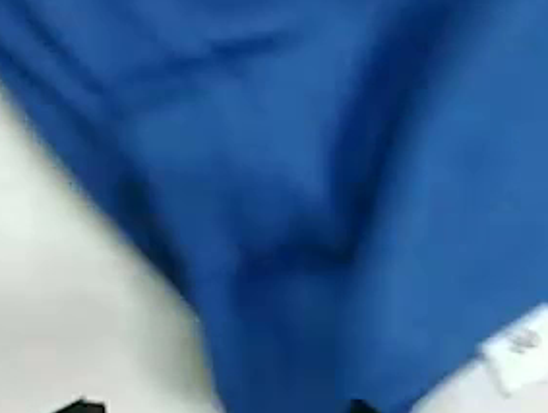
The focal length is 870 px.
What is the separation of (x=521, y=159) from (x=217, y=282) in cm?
6.1

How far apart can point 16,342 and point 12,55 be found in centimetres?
6.0

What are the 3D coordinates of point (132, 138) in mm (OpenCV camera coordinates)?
(-27, -13, 168)

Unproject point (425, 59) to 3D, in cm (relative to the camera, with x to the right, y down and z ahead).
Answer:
(2.7, -2.6, 16.7)

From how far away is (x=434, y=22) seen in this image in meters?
0.166

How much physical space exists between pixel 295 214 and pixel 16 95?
59 millimetres

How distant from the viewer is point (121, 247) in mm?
177

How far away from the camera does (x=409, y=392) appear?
0.581ft

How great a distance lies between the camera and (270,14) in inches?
6.48

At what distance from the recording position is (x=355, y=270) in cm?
17.4

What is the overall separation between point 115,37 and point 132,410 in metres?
0.078

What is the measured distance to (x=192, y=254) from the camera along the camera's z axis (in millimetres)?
174

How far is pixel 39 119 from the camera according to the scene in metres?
0.171

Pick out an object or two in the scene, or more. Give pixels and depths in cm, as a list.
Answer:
- small white tag [527, 348]: 18.0 cm

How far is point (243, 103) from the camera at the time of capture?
0.168 metres
